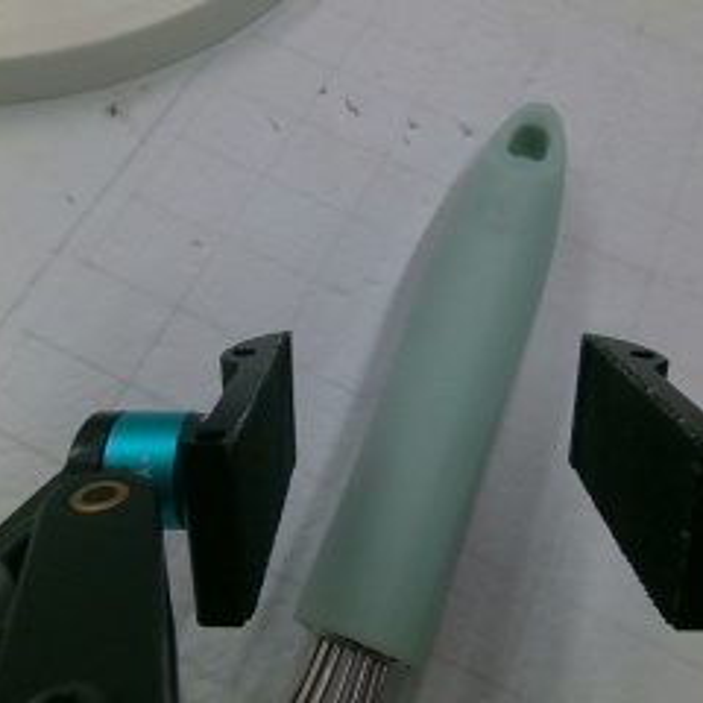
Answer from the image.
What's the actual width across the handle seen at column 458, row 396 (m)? roughly 0.023 metres
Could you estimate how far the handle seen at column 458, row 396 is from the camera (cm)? roughly 11.6 centimetres
